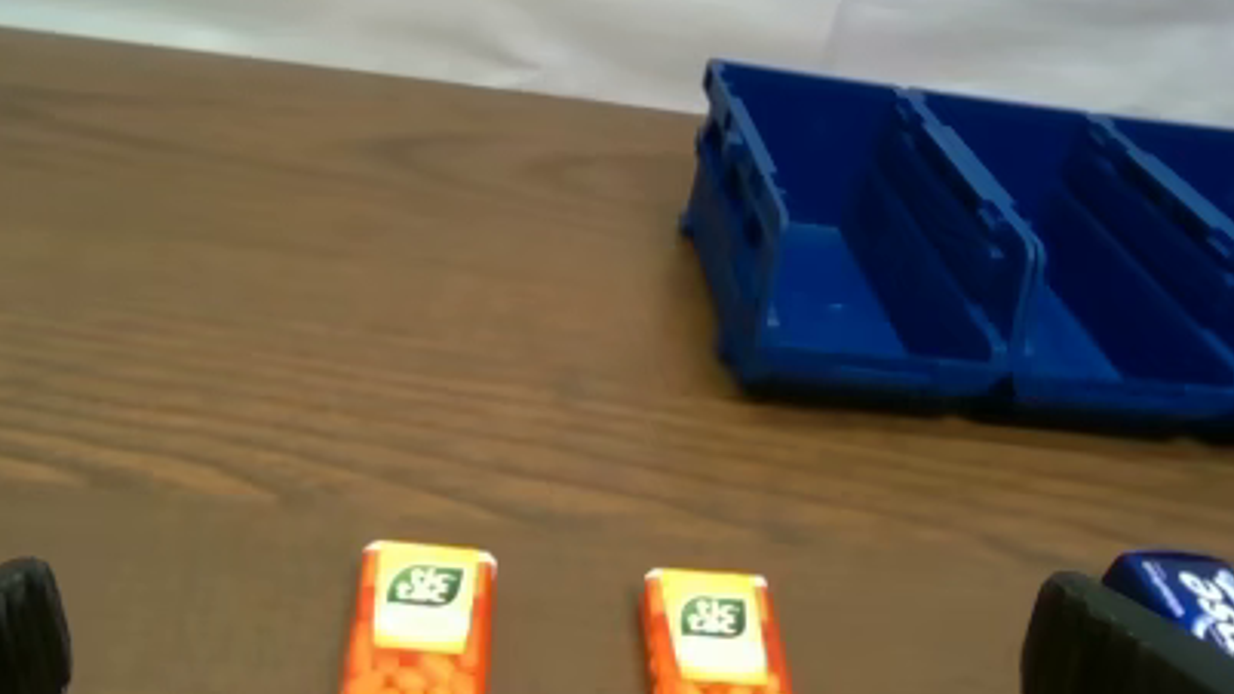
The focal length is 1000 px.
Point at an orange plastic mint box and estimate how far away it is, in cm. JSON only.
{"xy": [419, 634], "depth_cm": 27.2}
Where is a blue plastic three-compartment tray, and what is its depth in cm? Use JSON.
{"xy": [971, 250], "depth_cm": 39.3}
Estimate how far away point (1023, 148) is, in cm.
49.5
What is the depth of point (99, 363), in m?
0.362
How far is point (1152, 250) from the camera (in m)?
0.429
